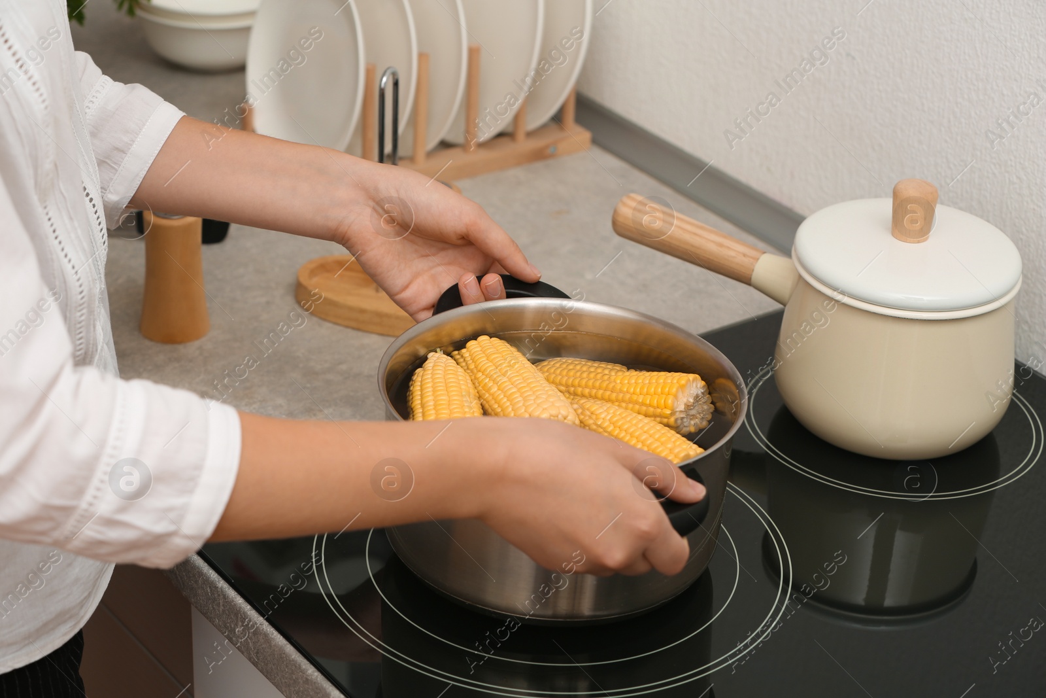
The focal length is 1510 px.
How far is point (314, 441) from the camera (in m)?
0.810
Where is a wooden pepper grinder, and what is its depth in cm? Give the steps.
Location: (174, 279)
Opposite edges: (170, 216), (176, 343)
Size in pixels = √((176 − 170)² + (343 − 216)²) = 127 px
Physical size ≈ 10.8 cm
Distance = focal length × physical size ÷ size in pixels = 1510 × 10.8 ÷ 127 = 128.4 cm
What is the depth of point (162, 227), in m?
1.241
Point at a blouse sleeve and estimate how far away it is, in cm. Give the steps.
Location: (121, 133)
Opposite edges: (86, 53), (115, 225)
Size in pixels = √((115 − 86)² + (225 − 53)²) = 174 px
Physical size ≈ 11.9 cm
Distance = focal length × physical size ÷ size in pixels = 1510 × 11.9 ÷ 174 = 103.3 cm
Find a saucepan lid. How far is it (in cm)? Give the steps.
Location: (909, 254)
Opposite edges: (796, 237), (1020, 269)
Size in pixels = √((1020 − 796)² + (269 − 237)²) = 226 px
Physical size ≈ 16.2 cm
Distance = focal length × physical size ÷ size in pixels = 1510 × 16.2 ÷ 226 = 108.2 cm
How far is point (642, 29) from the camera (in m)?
1.584
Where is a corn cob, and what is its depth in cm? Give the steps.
Location: (636, 389)
Opposite edges: (538, 366), (711, 410)
Size in pixels = √((711 − 538)² + (410 − 366)²) = 179 px
Physical size ≈ 12.0 cm
Distance = focal length × physical size ÷ size in pixels = 1510 × 12.0 ÷ 179 = 101.2 cm
